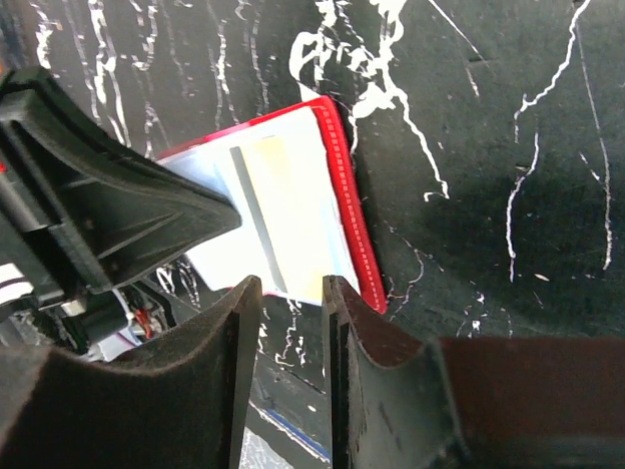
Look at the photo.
Say the depth of the point at 598,167. (Unit: cm) No need to be exact.
Answer:
approx. 11 cm
Report the depth value at the point at 186,136. (Unit: cm) No need to be exact.
Answer:
approx. 25 cm
The point at 202,116 vs the point at 394,165, which is nearer the lens?
Answer:
the point at 394,165
What margin of depth does the point at 9,335 have over the point at 380,292, in cm? No need to be exact.
Answer:
approx. 17 cm
Let me know the depth of the point at 379,326. (Unit: cm) No need to be exact.
Answer:
approx. 9 cm
